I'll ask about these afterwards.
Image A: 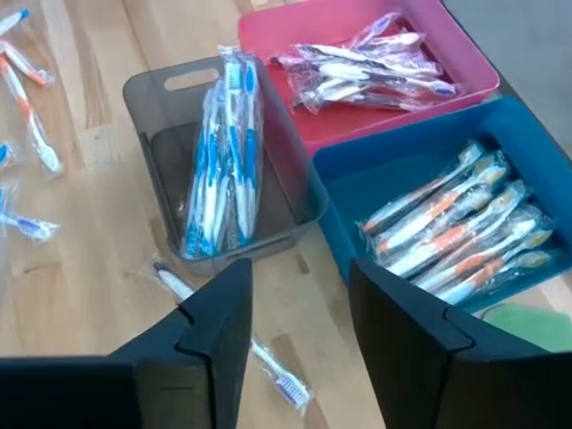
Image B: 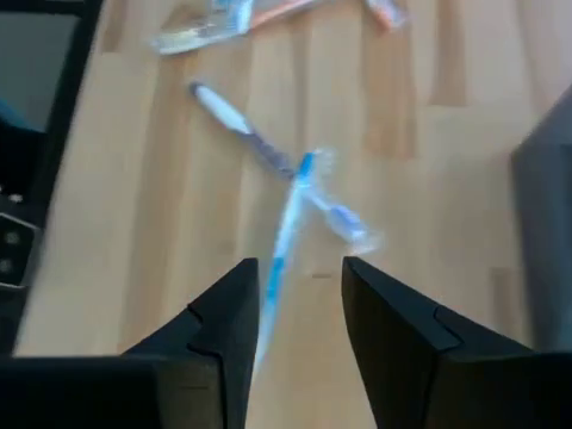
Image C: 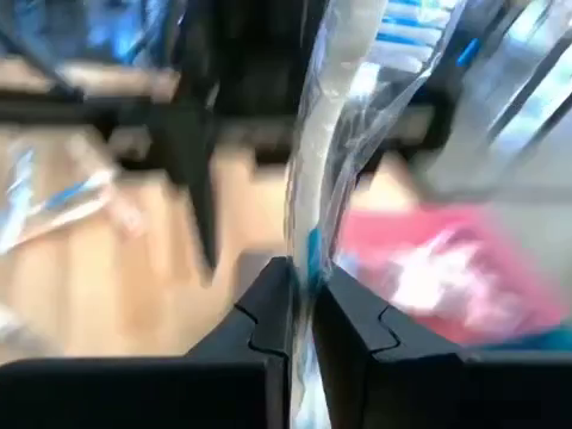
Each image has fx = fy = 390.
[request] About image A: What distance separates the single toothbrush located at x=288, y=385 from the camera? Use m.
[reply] 0.332 m.
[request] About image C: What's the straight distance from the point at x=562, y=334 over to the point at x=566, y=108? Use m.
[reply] 3.471 m.
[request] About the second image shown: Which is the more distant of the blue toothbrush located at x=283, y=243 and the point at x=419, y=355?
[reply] The blue toothbrush located at x=283, y=243.
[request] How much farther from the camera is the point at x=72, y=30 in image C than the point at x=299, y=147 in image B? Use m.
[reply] 1.840 m.
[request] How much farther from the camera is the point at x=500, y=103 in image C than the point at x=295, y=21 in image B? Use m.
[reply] 2.869 m.
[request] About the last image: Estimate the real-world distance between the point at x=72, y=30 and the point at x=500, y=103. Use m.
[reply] 3.157 m.
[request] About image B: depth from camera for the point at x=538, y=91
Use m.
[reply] 0.317 m.
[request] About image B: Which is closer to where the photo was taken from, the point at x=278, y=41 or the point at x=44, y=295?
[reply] The point at x=44, y=295.
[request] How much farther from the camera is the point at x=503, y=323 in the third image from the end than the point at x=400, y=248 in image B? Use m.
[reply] 0.113 m.
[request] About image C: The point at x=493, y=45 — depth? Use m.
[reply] 3.147 m.
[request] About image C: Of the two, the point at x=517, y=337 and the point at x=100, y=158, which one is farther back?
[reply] The point at x=100, y=158.
